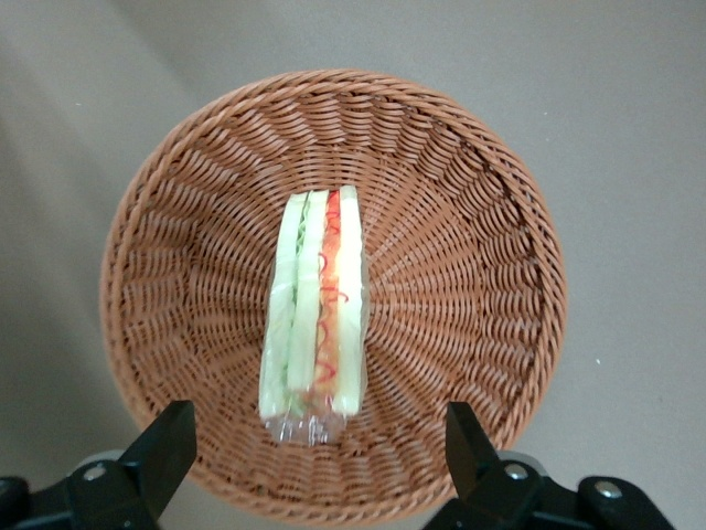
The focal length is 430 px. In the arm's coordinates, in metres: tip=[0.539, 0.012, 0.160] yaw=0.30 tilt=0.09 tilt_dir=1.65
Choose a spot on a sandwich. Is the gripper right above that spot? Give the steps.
Sandwich: pixel (317, 315)
Where the gripper would land: (328, 371)
Offset right in the picture ~ -0.006 m
Offset up in the picture ~ 0.025 m
Picture right, in the arm's axes = (cos(yaw), sin(yaw)) = (cos(0.30), sin(0.30)) = (0.955, 0.296)
Picture up, in the arm's axes = (-sin(yaw), cos(yaw)) = (-0.296, 0.955)
Move = offset right * picture right + offset up * picture up = -0.006 * (0.955, 0.296) + 0.025 * (-0.296, 0.955) = (-0.013, 0.022) m
New position = tip + move = (0.539, 0.012) + (-0.013, 0.022) = (0.526, 0.034) m
Distance to move = sqrt((-0.013)**2 + 0.022**2) = 0.026 m
Lined up (within 0.02 m)? 0.026 >= 0.02, so no
